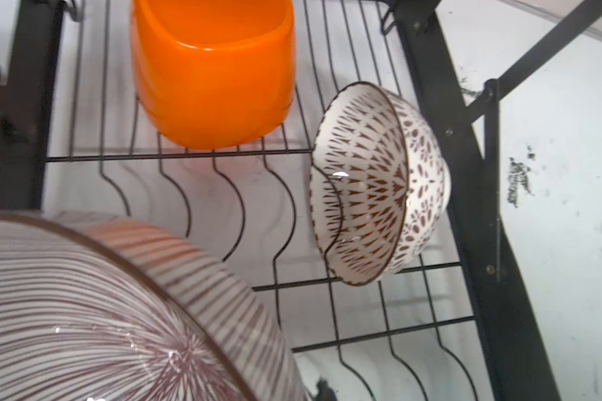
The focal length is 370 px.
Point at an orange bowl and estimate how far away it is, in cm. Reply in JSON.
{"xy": [211, 10], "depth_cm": 20.3}
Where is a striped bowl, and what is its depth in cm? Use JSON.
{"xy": [88, 369], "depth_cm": 12.3}
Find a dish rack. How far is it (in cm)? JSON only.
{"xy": [375, 35], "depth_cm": 34.8}
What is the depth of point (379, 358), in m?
0.251
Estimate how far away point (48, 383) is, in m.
0.119
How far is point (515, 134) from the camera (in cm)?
36.0
